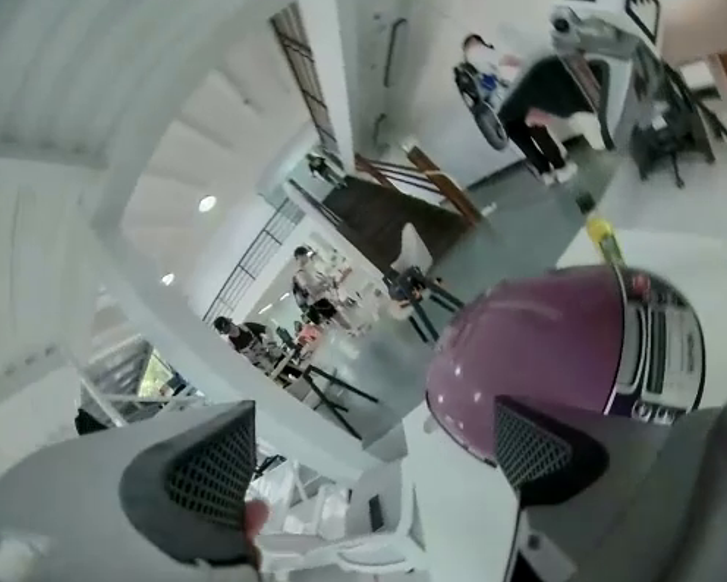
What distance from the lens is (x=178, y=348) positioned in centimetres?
96.9

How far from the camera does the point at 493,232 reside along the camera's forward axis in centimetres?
217.5

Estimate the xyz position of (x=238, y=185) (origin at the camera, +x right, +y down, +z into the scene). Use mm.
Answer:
(-3564, -3003, 5492)

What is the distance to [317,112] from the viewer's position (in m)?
3.635

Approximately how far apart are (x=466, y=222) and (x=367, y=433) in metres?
2.850

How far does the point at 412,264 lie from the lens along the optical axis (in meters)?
1.341

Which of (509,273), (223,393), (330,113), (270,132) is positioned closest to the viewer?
(223,393)

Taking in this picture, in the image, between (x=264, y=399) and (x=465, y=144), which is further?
(x=465, y=144)

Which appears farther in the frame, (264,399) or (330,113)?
(330,113)

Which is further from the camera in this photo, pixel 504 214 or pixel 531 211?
pixel 504 214

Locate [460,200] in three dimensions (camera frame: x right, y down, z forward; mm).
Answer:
(1254, -1187, 2598)

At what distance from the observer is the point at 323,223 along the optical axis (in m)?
2.667

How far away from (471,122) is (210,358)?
414.7 cm

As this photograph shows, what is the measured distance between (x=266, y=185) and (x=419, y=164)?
5.006 m

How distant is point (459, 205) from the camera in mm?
2636

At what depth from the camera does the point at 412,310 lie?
1.326 meters

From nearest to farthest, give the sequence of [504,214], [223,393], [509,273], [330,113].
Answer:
[223,393], [509,273], [504,214], [330,113]

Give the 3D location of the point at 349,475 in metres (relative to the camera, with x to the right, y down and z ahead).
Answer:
(-0.095, 1.148, 1.128)

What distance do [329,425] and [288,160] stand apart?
670.3 cm

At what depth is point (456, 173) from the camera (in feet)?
13.545

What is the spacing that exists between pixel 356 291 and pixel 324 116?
3.466 meters

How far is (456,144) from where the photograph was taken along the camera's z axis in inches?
132.23

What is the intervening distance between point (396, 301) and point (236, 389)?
3.517ft
